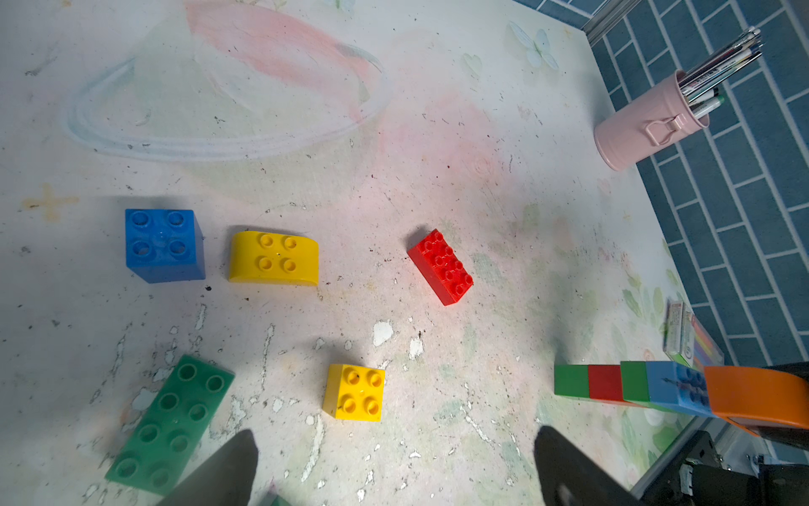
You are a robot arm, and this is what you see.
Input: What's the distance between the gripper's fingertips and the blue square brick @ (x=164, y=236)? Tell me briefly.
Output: roughly 16.4 cm
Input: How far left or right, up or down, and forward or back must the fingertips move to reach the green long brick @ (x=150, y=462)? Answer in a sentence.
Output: Shift 13.1 cm to the left, 6.5 cm down and 2.9 cm forward.
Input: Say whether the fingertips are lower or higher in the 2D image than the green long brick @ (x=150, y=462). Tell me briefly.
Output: The fingertips are higher in the 2D image.
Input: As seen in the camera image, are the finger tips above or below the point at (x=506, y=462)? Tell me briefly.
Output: The finger tips appear above the point at (x=506, y=462) in the camera image.
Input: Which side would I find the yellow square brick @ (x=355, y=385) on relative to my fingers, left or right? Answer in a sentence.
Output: Pretty sure it's left.
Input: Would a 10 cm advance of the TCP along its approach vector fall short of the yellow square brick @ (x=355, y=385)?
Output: Nope.
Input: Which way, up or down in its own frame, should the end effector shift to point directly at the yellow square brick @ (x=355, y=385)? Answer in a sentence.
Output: For pointing at the yellow square brick @ (x=355, y=385), the required vertical shift in the gripper's frame is down.
